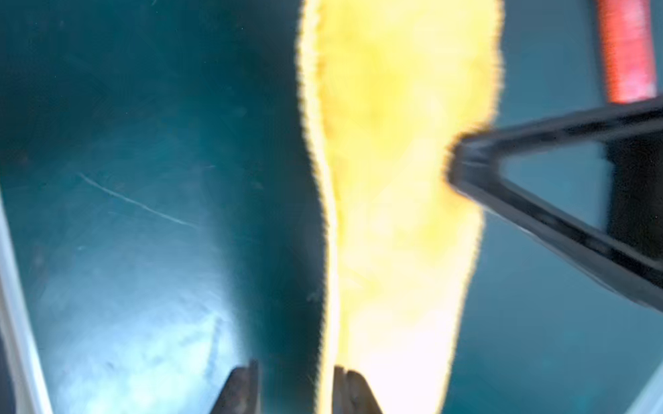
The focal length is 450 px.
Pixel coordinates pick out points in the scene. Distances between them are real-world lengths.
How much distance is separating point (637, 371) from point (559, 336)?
0.143 m

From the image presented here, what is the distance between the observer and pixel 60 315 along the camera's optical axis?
141 mm

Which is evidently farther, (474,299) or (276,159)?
(474,299)

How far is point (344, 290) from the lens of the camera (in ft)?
0.499

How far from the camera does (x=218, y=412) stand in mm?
82

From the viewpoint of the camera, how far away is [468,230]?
16.8 cm

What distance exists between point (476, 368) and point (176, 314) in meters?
0.191

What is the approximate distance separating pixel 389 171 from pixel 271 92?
59 millimetres

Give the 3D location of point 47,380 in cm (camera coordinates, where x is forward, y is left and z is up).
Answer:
(14.2, 8.9, -5.0)

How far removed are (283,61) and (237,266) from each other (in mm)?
79

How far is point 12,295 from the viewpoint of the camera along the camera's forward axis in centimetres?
13.2

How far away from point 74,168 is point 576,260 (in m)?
0.159

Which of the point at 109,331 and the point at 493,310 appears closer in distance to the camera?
the point at 109,331

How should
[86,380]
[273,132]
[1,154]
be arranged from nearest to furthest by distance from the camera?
1. [1,154]
2. [86,380]
3. [273,132]

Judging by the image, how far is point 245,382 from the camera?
90 millimetres

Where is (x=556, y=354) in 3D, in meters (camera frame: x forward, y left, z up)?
(0.339, -0.154, -0.092)

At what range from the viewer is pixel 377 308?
0.519 feet

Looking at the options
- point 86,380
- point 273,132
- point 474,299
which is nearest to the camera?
point 86,380

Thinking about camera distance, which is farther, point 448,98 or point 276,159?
point 276,159

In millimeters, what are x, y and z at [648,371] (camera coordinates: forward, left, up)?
(441, -279, -132)

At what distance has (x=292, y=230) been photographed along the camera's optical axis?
0.192 meters

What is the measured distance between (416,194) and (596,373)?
308 mm

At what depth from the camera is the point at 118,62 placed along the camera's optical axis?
0.458ft
